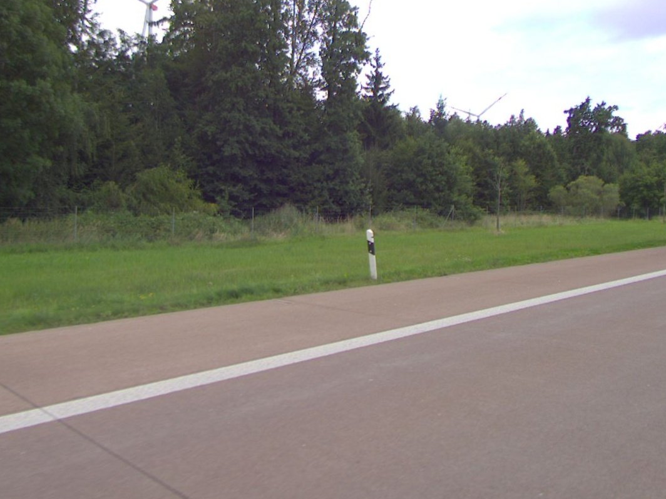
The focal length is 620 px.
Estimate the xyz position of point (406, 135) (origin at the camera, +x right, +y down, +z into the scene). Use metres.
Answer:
(7.59, -11.53, 65.87)

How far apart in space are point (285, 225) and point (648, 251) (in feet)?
74.3

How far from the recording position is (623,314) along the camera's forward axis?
906cm

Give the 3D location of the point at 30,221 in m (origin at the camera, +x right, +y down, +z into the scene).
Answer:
(-16.70, -1.46, 32.60)

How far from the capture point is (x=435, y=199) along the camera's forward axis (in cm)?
5637

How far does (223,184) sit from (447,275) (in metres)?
35.7

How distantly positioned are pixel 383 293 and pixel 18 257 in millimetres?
15645

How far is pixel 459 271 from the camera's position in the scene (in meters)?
14.1

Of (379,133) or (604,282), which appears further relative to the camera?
(379,133)

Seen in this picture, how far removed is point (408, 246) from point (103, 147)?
81.1 feet

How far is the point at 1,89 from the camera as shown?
25.0m

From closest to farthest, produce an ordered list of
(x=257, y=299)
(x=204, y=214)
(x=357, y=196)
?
(x=257, y=299), (x=204, y=214), (x=357, y=196)

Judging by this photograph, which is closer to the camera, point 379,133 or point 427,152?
point 427,152

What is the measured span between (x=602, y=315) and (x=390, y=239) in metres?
24.5

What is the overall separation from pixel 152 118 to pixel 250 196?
1006 cm

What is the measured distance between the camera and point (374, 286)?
11412 mm

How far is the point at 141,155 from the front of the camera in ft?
148

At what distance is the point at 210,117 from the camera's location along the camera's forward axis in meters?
45.9

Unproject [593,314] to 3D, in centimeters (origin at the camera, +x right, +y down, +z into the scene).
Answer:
(345, 82, 895)

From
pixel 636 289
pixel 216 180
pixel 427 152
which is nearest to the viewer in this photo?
pixel 636 289

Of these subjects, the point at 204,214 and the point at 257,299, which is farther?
the point at 204,214

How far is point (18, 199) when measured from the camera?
28128mm

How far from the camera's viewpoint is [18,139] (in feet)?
93.5
